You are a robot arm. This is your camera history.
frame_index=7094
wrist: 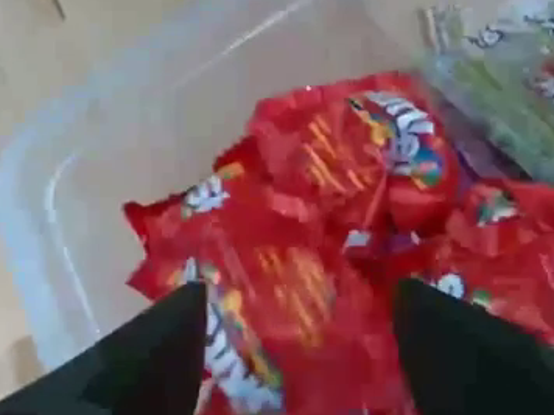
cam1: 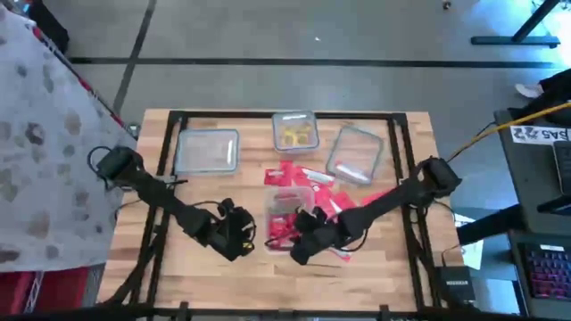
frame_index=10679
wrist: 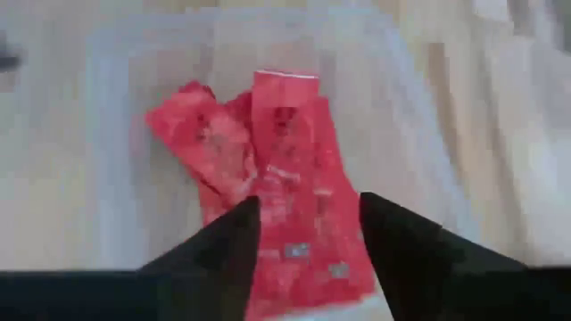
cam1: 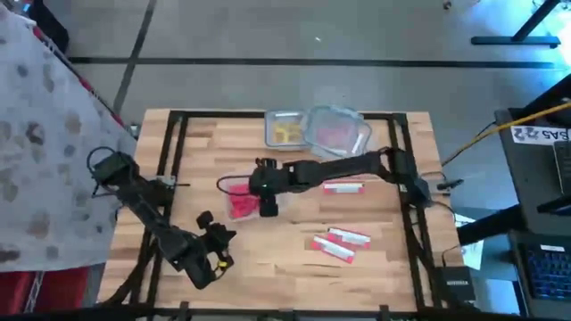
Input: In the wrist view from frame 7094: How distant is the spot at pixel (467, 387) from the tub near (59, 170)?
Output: 20.0 centimetres.
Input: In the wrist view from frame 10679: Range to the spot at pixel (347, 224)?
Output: 19.3 centimetres.
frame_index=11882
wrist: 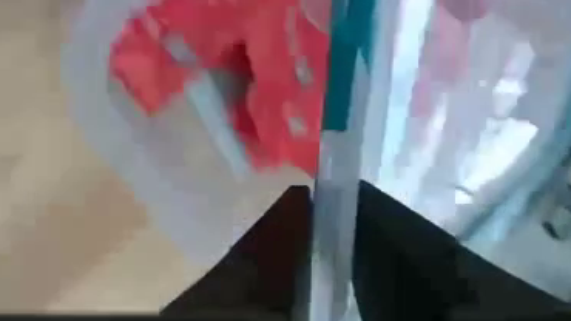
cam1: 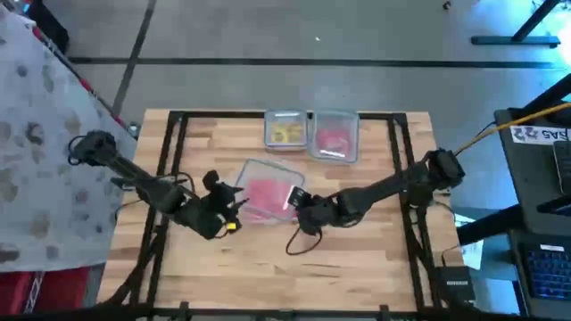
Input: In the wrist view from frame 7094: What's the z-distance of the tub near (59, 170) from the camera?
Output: 22.5 centimetres.
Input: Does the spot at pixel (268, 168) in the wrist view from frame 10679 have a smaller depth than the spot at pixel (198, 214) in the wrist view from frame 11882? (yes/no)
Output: Yes.
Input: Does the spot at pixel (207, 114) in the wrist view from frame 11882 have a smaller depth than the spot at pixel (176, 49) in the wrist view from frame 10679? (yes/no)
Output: Yes.
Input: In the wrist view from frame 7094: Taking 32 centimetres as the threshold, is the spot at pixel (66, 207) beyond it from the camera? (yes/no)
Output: No.
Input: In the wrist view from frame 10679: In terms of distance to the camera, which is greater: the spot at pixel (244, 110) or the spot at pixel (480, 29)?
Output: The spot at pixel (480, 29).
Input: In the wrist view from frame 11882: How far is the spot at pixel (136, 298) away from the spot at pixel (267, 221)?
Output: 16.3 centimetres.
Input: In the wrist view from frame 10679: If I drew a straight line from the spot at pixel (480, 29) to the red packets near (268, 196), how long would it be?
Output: 29.7 centimetres.
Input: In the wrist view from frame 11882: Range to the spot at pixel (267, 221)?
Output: 8.5 centimetres.
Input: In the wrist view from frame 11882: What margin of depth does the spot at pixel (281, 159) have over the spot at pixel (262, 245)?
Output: 16.7 centimetres.
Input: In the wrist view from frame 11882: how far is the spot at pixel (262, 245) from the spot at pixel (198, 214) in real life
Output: 15.7 centimetres.
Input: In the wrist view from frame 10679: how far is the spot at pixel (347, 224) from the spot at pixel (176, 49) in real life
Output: 19.0 centimetres.
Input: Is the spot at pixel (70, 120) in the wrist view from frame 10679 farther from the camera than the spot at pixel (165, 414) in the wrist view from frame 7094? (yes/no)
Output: Yes.
